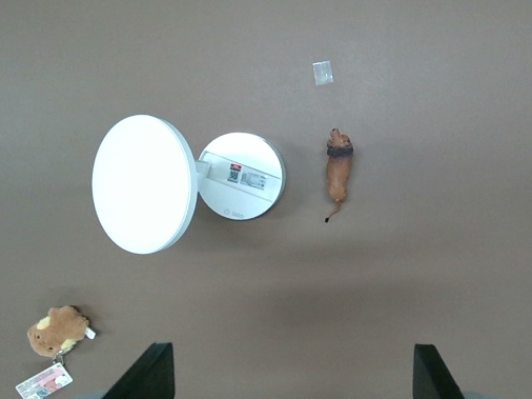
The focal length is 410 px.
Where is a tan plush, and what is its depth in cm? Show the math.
Pixel: (57, 332)
Edge pixels: (37, 352), (77, 311)
Span in the image = √((77 - 37)² + (352 - 311)²) = 57 px
True span ≈ 7.9 cm
Depth = focal length · true span / span in the image = 410 · 7.9 / 57 = 56.8 cm
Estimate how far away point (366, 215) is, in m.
0.579
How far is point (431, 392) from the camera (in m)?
0.123
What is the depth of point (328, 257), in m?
0.588
